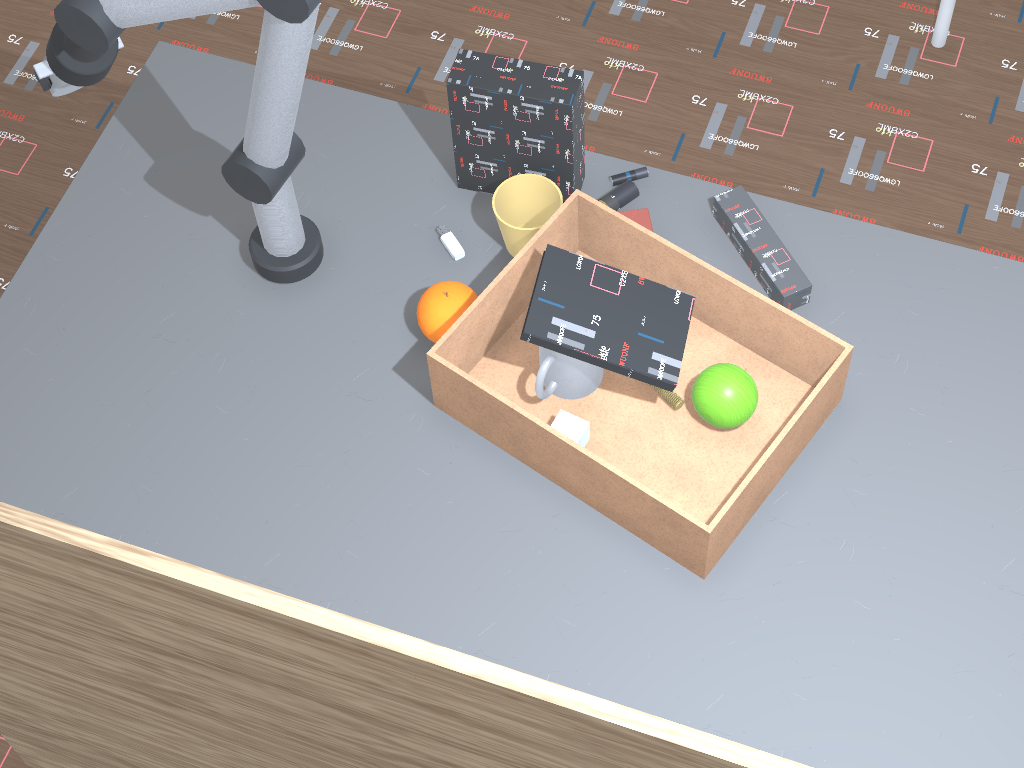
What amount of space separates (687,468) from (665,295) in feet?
0.687

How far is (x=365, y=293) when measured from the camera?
223.1 cm

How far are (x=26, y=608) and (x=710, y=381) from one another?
0.848 metres

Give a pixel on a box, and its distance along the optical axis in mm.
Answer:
(761, 248), 2193 mm

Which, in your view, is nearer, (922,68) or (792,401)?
(792,401)

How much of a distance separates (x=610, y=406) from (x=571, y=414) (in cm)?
7.0

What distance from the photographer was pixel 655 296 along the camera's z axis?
81.61 inches

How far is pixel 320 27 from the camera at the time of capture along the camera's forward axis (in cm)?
356.0

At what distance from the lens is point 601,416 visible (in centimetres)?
211.7

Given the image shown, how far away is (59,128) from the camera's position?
3.447 metres

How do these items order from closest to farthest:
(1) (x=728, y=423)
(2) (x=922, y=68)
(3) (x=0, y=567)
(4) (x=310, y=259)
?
(3) (x=0, y=567) < (1) (x=728, y=423) < (4) (x=310, y=259) < (2) (x=922, y=68)

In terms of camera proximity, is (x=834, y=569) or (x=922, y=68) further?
(x=922, y=68)

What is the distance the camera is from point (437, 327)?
213.0cm

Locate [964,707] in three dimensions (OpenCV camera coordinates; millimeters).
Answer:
(499, 357, 1907)

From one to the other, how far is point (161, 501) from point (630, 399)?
58.3 cm

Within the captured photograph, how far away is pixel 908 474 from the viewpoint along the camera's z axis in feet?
6.762

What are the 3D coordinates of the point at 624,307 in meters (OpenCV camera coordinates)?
(0.134, -0.091, 2.054)

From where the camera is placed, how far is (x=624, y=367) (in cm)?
201.5
